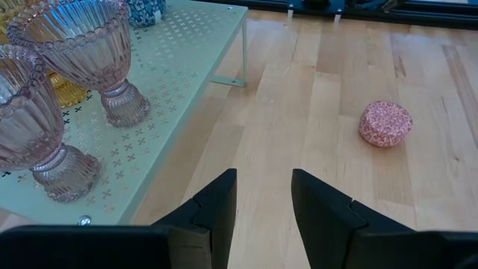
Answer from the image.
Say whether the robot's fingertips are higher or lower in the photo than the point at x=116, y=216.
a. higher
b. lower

a

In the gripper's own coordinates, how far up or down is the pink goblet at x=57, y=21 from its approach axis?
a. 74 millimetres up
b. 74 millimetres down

a

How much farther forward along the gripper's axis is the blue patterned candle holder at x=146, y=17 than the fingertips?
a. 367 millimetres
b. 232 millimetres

b

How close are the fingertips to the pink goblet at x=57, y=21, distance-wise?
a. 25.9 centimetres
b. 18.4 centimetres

b

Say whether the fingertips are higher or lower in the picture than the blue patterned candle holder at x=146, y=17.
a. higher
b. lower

b

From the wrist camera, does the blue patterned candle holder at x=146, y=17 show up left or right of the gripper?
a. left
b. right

a

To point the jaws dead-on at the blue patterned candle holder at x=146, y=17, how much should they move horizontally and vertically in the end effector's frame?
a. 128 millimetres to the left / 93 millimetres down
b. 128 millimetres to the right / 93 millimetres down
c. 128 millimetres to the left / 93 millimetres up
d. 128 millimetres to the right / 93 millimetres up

c

